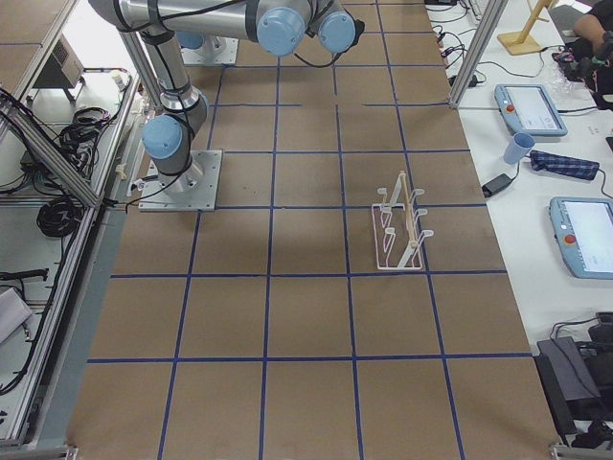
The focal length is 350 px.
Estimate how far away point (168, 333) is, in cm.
98.0
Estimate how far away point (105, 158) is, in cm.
213.7
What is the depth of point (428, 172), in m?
1.25
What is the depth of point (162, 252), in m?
1.10
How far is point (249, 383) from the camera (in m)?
0.92
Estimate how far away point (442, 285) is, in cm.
104.4
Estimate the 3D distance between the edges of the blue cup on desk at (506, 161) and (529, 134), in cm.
12.7
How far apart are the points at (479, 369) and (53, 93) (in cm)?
292.8
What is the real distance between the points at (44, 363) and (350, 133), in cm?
167.0
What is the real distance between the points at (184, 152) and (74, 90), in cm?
188.8
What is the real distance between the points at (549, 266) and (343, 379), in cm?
77.7
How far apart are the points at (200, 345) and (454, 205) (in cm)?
90.3
